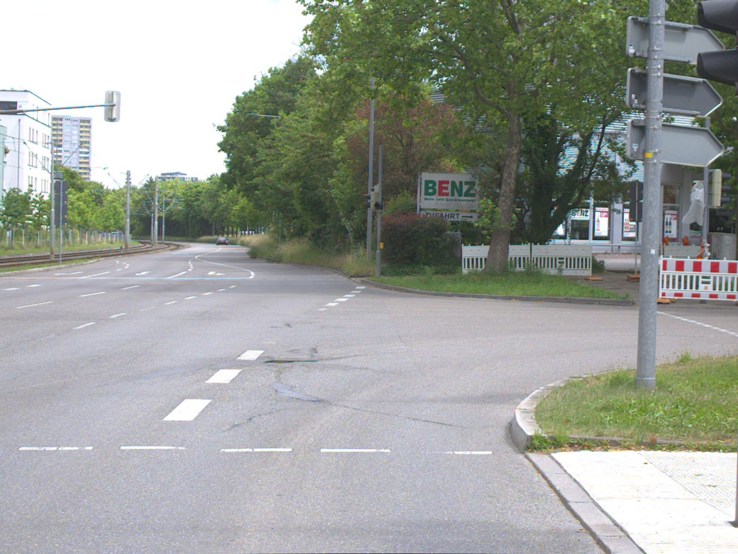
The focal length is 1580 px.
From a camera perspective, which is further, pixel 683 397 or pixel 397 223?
pixel 397 223

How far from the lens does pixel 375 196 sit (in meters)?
59.2

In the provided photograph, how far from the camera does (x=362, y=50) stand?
140 feet

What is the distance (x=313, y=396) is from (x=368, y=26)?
2710 cm

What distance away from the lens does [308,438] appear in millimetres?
12031

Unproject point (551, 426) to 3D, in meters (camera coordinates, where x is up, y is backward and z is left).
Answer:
(-1.10, -11.76, -1.36)

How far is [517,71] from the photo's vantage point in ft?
155

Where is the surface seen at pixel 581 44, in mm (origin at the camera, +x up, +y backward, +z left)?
(5813, -39743, -5346)

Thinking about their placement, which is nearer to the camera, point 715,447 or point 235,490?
point 235,490

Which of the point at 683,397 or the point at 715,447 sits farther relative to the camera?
the point at 683,397

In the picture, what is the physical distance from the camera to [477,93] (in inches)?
1903

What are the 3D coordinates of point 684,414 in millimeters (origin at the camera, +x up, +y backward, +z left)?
(-1059, -12286, -2449)

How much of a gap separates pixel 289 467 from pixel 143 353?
953 cm

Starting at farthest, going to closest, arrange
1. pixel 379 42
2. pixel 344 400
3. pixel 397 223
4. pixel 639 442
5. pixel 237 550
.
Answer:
1. pixel 397 223
2. pixel 379 42
3. pixel 344 400
4. pixel 639 442
5. pixel 237 550

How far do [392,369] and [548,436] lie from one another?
6.86 meters

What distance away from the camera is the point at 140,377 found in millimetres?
16424

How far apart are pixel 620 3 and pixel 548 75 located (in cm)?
517

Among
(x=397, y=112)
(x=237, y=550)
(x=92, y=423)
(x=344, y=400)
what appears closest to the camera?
(x=237, y=550)

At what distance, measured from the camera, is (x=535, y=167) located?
174 ft

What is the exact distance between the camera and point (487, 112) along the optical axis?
49.2m

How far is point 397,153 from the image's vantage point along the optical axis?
5140cm

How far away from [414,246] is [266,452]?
42390 millimetres

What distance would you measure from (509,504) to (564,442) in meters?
1.99
